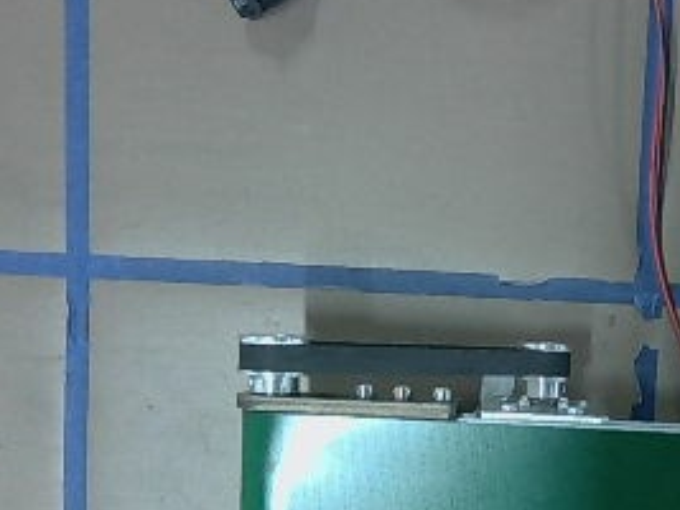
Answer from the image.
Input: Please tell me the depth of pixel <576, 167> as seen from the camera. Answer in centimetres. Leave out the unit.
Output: 48.8
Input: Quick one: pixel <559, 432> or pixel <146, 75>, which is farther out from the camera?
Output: pixel <146, 75>
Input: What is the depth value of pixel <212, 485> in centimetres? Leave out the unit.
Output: 51.5
